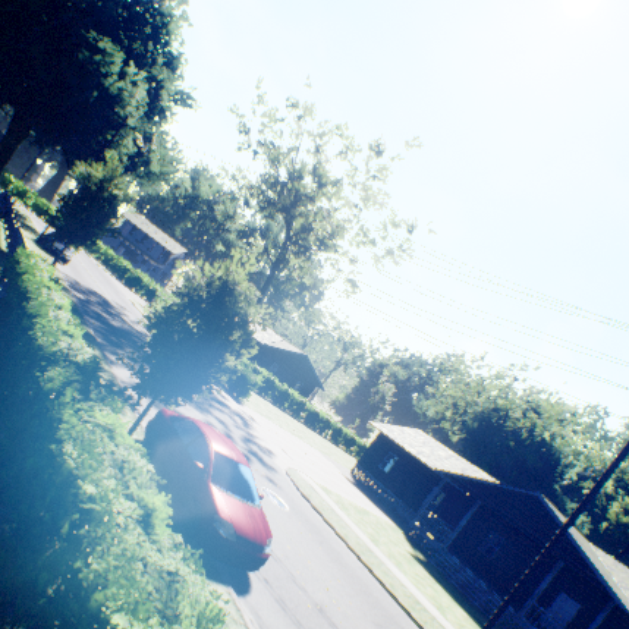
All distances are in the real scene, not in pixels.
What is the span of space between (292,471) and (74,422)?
17.4 metres

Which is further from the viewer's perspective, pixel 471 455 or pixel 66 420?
pixel 471 455

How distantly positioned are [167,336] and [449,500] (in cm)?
2891

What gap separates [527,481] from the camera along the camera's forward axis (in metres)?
56.7

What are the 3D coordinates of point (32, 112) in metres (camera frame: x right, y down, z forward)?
(-28.59, -20.10, 47.93)

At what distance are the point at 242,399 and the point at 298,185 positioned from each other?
62.0ft

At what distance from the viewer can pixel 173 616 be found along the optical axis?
12.7 feet

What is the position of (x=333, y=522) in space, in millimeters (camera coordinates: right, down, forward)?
(736, 8473, 18170)

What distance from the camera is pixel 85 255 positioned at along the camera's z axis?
5805cm

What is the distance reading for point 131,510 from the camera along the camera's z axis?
4.79 m

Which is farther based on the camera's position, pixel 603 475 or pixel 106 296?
pixel 106 296

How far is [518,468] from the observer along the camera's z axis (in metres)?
63.0

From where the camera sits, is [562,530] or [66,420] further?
[562,530]

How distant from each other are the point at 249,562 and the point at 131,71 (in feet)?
160

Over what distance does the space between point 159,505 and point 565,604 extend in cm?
2981

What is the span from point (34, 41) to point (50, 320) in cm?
4079

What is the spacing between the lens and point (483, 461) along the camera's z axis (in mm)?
61976

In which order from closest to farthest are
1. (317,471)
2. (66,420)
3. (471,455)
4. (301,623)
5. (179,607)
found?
(179,607) < (66,420) < (301,623) < (317,471) < (471,455)

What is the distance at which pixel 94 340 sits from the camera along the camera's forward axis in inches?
732

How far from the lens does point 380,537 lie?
22.6 metres

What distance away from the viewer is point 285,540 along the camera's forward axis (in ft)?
41.6

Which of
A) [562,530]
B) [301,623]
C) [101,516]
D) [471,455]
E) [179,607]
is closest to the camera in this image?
[179,607]

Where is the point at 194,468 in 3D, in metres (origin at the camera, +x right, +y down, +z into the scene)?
(-2.63, 3.37, 9.65)
